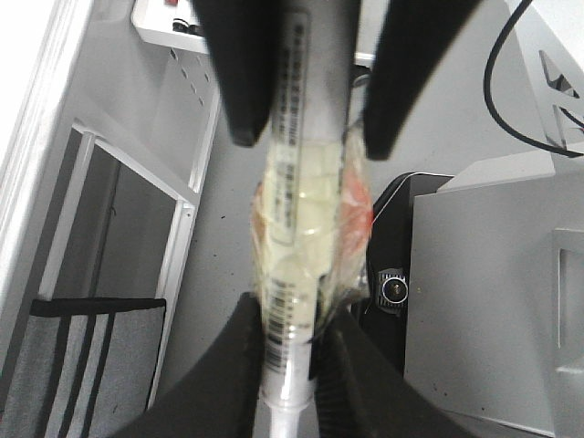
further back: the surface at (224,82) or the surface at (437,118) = surface at (437,118)
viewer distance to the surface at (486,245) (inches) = 24.3
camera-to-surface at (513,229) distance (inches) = 22.4
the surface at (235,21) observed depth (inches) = 2.7
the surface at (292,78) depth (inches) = 3.1
